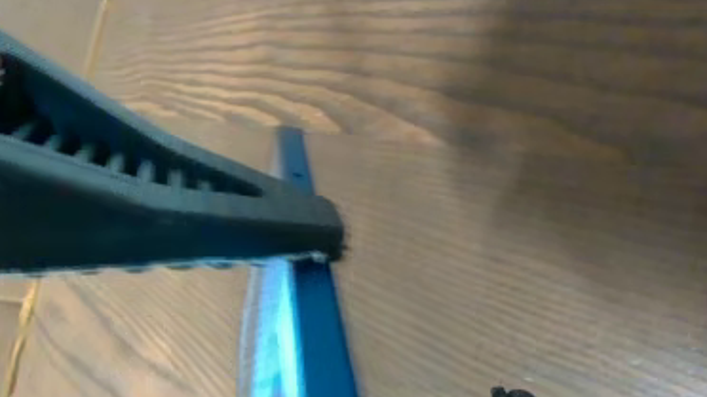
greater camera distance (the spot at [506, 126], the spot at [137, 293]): the spot at [137, 293]
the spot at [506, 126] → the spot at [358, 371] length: 132mm
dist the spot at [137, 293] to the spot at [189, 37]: 220mm
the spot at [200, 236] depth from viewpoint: 84mm
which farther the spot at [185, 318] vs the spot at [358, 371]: the spot at [185, 318]
